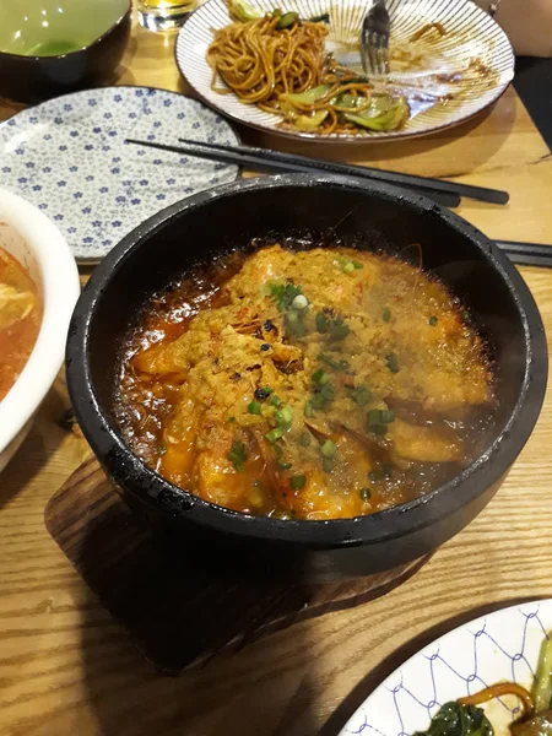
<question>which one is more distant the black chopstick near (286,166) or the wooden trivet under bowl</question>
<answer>black chopstick</answer>
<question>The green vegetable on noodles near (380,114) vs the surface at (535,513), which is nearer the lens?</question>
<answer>surface at (535,513)</answer>
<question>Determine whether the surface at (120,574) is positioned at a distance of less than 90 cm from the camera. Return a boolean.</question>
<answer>True</answer>
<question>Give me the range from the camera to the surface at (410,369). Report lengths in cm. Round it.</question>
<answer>37</answer>
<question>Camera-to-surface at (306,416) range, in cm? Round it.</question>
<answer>36</answer>
